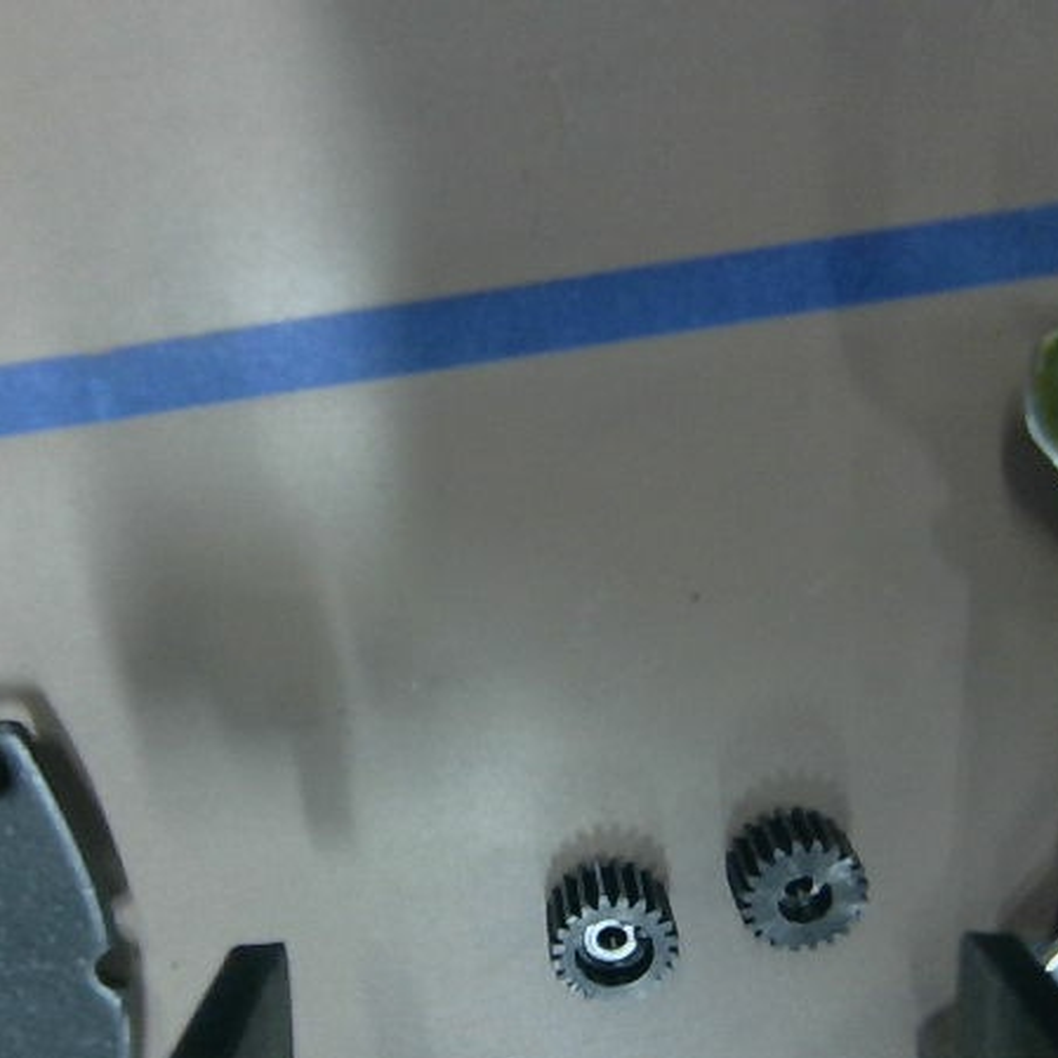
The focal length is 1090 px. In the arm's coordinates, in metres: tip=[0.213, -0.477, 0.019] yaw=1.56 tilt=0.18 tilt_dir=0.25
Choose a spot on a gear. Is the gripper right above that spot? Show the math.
Gear: pixel (795, 870)
Where the gripper would land: (598, 865)
Error right in the image ≈ 0.032 m
Error up in the image ≈ 0.002 m
Image right, in the arm's axes = (cos(yaw), sin(yaw)) = (cos(1.56), sin(1.56)) = (0.011, 1.000)
Image up, in the arm's axes = (-sin(yaw), cos(yaw)) = (-1.000, 0.011)
Move = error right · image right + error up · image up = 0.032 · (0.011, 1.000) + 0.002 · (-1.000, 0.011) = (-0.002, 0.032) m
New position = tip + move = (0.213, -0.477) + (-0.002, 0.032) = (0.211, -0.445) m
Distance to move = √((-0.002)² + 0.032²) = 0.032 m
Lined up (within 0.02 m)? 0.032 ≥ 0.02, so no
